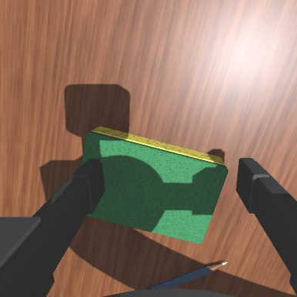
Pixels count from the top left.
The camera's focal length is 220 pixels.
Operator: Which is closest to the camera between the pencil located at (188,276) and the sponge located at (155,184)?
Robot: sponge
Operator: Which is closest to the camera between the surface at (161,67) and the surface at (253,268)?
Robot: surface at (161,67)
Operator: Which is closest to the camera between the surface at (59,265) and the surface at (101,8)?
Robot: surface at (101,8)
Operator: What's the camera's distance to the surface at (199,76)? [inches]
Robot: 6.7
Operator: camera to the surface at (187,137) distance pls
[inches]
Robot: 7.3
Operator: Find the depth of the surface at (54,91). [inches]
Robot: 7.4
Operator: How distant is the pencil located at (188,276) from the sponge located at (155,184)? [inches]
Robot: 4.6
